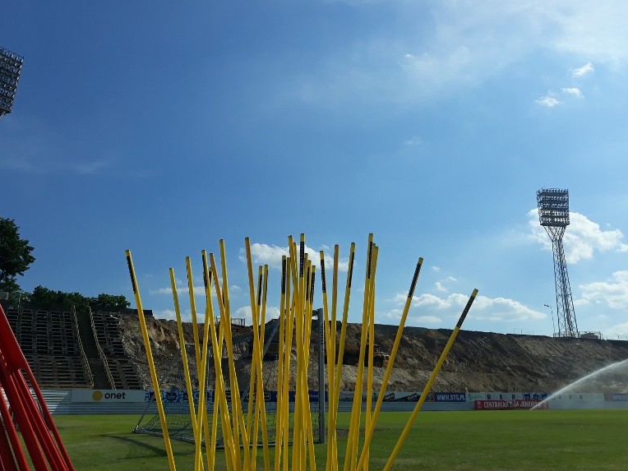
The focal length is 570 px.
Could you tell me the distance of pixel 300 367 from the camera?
13.6 feet

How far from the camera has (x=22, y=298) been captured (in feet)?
196

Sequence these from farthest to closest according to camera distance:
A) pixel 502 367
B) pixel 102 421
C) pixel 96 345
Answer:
1. pixel 502 367
2. pixel 96 345
3. pixel 102 421

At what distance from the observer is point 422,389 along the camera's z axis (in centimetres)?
5707

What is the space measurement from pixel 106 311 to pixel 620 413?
47.6 meters

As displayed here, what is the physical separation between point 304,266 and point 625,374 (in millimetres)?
82970

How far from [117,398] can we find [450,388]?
3872cm

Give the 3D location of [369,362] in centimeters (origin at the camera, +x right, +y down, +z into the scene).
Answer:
(40, 92, 415)

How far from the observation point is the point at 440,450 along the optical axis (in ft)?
49.6

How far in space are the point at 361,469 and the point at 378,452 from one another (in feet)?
35.9

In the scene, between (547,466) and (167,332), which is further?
(167,332)

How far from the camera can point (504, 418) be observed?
3054cm

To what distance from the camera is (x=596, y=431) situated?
70.0 ft

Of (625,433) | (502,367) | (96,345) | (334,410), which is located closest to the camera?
(334,410)

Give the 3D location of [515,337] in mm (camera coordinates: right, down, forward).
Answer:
(27819, 14063, 79241)

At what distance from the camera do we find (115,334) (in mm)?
56131

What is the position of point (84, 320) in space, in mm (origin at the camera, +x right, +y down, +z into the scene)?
(-22700, 8372, 56347)

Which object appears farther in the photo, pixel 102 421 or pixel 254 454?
pixel 102 421

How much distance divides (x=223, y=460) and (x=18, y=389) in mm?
10882

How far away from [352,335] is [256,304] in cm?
5971

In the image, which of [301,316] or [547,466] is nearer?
[301,316]

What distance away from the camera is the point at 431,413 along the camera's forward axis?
35527 mm

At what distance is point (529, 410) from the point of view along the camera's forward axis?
43214 millimetres
